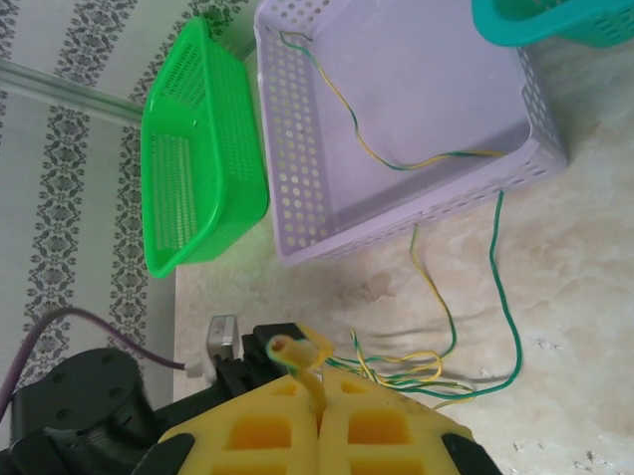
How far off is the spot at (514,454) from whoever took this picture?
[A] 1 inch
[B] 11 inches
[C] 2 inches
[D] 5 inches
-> B
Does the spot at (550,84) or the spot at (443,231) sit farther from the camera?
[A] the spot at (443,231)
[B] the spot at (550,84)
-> A
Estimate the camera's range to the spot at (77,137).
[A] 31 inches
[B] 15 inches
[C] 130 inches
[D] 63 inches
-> A
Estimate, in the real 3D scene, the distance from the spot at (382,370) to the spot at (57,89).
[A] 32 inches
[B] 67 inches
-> A
